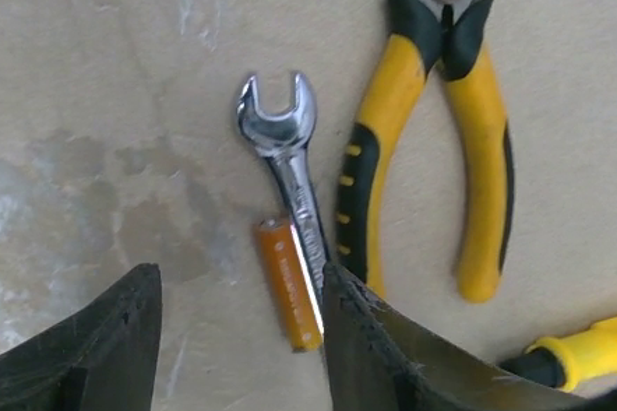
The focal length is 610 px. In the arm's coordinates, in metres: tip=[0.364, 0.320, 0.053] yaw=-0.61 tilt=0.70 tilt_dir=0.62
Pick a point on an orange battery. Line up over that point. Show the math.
Orange battery: pixel (277, 241)
Going straight down, the gripper lands at: (211, 241)
Error right in the image ≈ 0.019 m
Error up in the image ≈ 0.000 m
Image right, in the arm's axes = (cos(yaw), sin(yaw)) = (cos(-0.61), sin(-0.61)) = (0.820, -0.573)
Image up, in the arm's axes = (-sin(yaw), cos(yaw)) = (0.573, 0.820)
Move = error right · image right + error up · image up = 0.019 · (0.820, -0.573) + 0.000 · (0.573, 0.820) = (0.016, -0.011) m
Target = tip + move = (0.364, 0.320) + (0.016, -0.011) = (0.380, 0.309) m
Distance to move = √(0.016² + (-0.011)²) = 0.019 m
Lined up before moving (within 0.02 m)? 0.019 < 0.02, so yes
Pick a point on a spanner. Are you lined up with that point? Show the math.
Spanner: pixel (277, 134)
Going straight down, the gripper lands at: (211, 241)
Error right in the image ≈ 0.018 m
Error up in the image ≈ 0.032 m
Image right, in the arm's axes = (cos(yaw), sin(yaw)) = (cos(-0.61), sin(-0.61)) = (0.820, -0.573)
Image up, in the arm's axes = (-sin(yaw), cos(yaw)) = (0.573, 0.820)
Move = error right · image right + error up · image up = 0.018 · (0.820, -0.573) + 0.032 · (0.573, 0.820) = (0.033, 0.016) m
Target = tip + move = (0.364, 0.320) + (0.033, 0.016) = (0.397, 0.336) m
Distance to move = √(0.033² + 0.016²) = 0.037 m
Lined up (within 0.02 m)? 0.037 ≥ 0.02, so no
